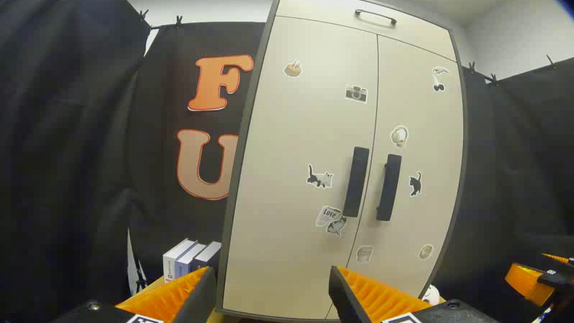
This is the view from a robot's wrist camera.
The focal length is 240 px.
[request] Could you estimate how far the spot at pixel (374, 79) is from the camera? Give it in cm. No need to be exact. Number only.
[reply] 42
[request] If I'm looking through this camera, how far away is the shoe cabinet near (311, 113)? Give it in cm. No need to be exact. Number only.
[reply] 43
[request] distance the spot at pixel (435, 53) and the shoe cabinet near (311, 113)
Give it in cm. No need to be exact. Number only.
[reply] 38
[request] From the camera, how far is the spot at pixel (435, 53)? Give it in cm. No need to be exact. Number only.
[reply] 42
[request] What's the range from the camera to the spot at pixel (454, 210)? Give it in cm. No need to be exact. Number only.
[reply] 40
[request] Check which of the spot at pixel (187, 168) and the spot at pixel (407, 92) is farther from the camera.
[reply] spot at pixel (187, 168)
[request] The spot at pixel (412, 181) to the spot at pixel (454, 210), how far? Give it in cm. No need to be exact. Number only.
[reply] 14
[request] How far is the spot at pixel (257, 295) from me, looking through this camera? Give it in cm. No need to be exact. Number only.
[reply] 43
